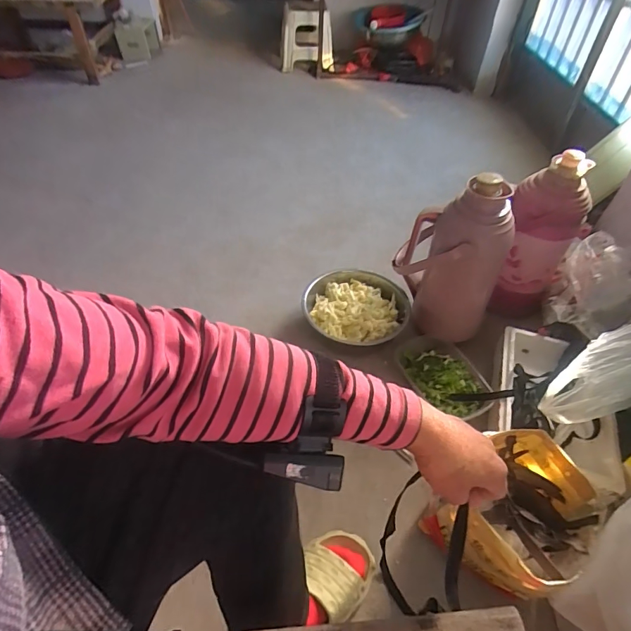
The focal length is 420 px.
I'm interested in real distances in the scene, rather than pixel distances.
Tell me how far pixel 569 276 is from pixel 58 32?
241.7 centimetres

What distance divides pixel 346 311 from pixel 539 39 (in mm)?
1551

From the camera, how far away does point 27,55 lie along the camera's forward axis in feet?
6.492

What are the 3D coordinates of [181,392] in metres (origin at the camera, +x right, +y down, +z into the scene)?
(-0.098, 0.056, 0.303)

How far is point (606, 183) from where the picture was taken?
3.518 feet

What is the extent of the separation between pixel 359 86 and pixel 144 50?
3.560 ft

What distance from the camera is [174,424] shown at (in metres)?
0.309

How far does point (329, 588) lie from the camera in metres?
0.588

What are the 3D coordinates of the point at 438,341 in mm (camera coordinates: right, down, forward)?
(280, 58, 945)

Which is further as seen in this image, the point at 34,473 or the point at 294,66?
the point at 294,66

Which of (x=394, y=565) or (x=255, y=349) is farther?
(x=394, y=565)

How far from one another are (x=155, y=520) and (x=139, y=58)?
242.8 cm

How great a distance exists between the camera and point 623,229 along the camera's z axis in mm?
1018

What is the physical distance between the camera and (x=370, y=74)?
204.0cm

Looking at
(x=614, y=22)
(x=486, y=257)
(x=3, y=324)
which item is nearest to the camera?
(x=3, y=324)

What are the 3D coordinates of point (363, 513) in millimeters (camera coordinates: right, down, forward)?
(87, 359, 751)

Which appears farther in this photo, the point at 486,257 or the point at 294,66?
the point at 294,66

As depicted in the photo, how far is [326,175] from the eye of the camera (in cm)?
134.2

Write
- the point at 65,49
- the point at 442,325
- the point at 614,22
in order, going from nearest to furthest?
the point at 442,325 < the point at 614,22 < the point at 65,49

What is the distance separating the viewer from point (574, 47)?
145.3 centimetres

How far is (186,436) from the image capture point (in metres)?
0.336

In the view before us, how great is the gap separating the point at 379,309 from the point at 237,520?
0.642m

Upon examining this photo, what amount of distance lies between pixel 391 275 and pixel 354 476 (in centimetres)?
58.0
